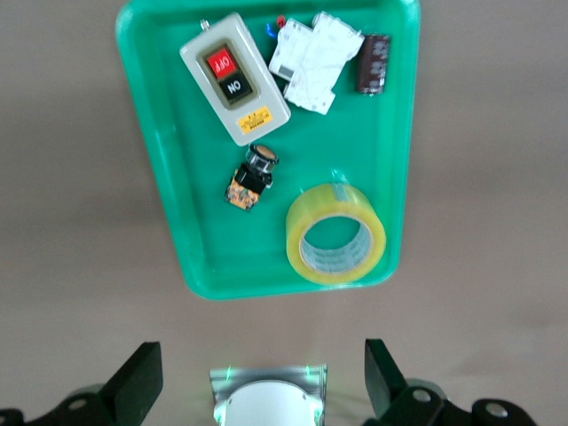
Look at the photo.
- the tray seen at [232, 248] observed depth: 439 mm
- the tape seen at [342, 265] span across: 108 mm
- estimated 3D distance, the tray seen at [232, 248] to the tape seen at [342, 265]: 140 mm
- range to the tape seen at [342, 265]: 414 mm
